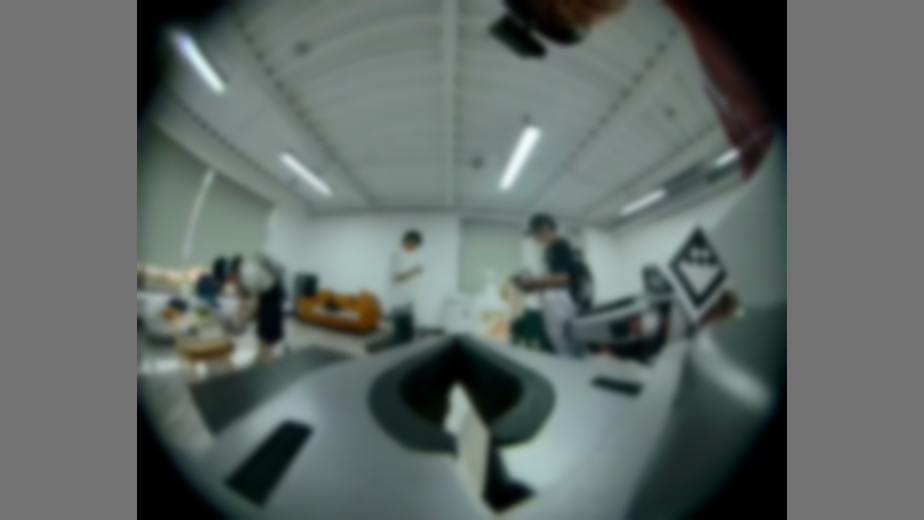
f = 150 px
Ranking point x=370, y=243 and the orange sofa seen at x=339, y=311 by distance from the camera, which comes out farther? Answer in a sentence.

My answer is point x=370, y=243.

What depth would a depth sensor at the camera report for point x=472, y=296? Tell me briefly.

Depth: 292 cm.

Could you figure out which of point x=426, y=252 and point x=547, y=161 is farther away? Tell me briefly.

Point x=426, y=252.

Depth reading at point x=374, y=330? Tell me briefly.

Around 260 cm.

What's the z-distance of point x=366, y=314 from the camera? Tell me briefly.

Around 247 cm.

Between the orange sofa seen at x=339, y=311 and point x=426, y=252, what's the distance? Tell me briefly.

About 214 cm, straight-line.

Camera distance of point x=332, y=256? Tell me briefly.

304 cm or so.

